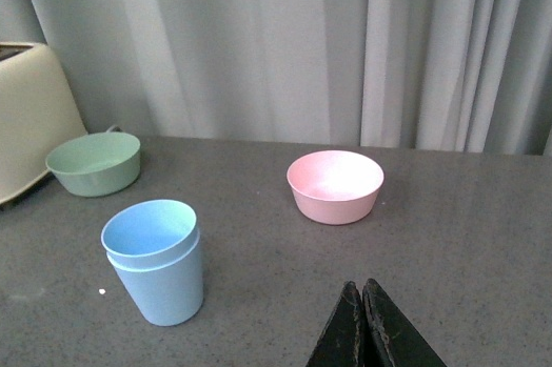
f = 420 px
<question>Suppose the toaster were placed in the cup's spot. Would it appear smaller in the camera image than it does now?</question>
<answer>No.</answer>
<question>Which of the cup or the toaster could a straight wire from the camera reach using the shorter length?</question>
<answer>The cup.</answer>
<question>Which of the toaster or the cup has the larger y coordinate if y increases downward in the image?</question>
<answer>The cup.</answer>
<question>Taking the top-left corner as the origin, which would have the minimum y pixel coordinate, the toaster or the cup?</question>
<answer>The toaster.</answer>
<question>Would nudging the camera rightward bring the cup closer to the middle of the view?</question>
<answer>No.</answer>
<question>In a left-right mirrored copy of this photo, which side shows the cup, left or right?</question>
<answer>Right.</answer>
